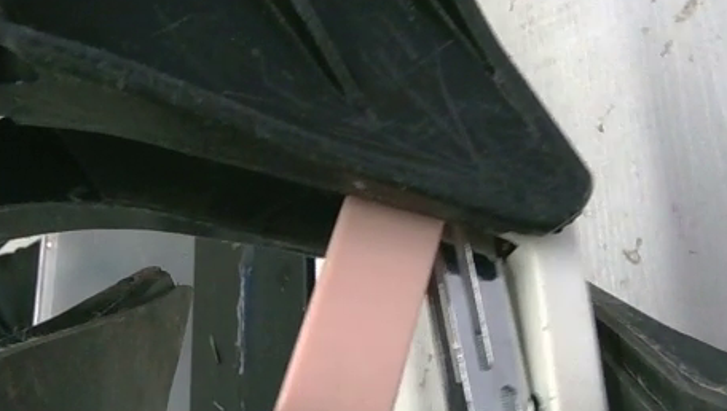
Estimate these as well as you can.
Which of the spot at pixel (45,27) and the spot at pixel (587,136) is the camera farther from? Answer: spot at pixel (587,136)
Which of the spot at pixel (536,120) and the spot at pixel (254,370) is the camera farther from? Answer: spot at pixel (254,370)
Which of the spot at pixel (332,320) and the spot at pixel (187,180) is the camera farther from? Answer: spot at pixel (187,180)
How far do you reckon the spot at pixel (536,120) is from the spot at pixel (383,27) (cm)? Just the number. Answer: 2.6
